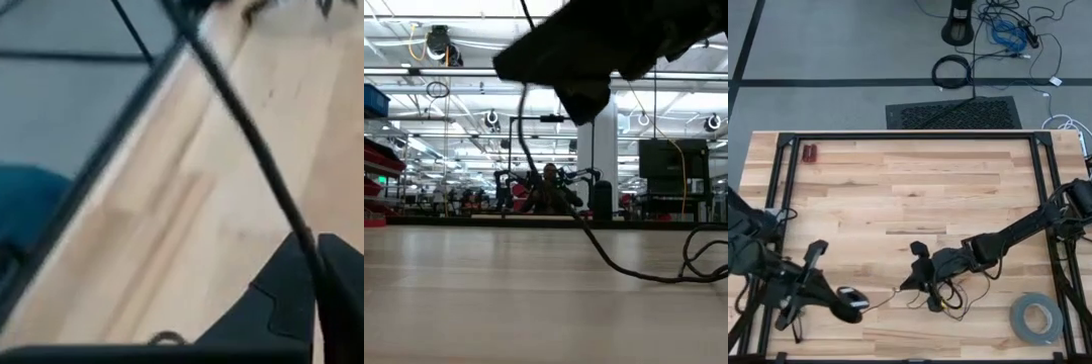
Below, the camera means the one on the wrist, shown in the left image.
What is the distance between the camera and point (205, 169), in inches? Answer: approx. 11.7 inches
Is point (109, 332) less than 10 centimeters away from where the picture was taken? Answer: no
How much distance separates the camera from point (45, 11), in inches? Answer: approx. 93.9 inches
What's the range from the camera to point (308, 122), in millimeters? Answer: approx. 296 millimeters
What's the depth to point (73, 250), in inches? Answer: approx. 11.2 inches
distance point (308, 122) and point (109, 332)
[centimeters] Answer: approx. 17.7 centimeters
